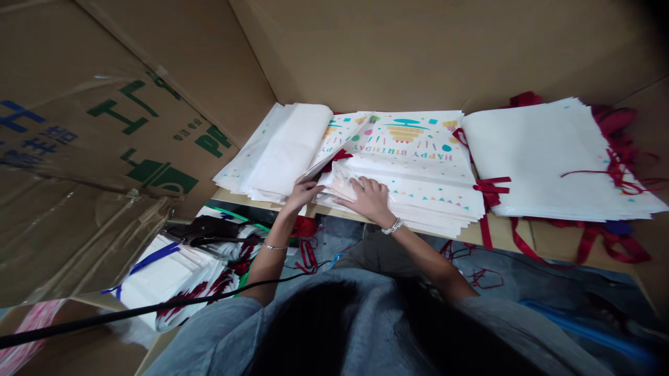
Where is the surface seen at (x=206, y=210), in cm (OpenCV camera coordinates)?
(-65.4, 14.7, 84.9)

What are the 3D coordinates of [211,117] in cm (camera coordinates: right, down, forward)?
(-34.6, -27.1, 46.8)

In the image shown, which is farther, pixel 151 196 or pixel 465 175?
pixel 465 175

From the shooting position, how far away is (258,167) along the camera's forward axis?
0.501 meters

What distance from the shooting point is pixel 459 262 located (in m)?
1.027

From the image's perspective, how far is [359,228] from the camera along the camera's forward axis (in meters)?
1.173

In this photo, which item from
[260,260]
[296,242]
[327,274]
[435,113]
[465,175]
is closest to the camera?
[260,260]

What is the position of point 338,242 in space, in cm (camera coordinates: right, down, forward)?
(4.1, 48.1, 111.6)

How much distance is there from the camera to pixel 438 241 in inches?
41.21

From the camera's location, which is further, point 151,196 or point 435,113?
point 435,113

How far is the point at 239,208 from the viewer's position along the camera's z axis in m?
1.294

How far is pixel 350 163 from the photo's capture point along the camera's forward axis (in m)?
0.496

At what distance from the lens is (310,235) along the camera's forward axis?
1.064 metres

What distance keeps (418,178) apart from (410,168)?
0.047m

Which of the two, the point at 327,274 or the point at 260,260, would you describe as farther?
the point at 327,274

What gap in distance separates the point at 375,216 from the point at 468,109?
1.981ft

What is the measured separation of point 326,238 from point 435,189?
91.8 centimetres

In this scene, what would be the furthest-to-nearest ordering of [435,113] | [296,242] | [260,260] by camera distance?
[296,242] > [435,113] > [260,260]

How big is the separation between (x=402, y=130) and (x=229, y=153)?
0.624m

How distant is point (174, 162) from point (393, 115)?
731 mm

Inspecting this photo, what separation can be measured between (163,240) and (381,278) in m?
0.835

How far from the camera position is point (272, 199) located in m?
0.449

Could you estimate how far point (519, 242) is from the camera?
392mm
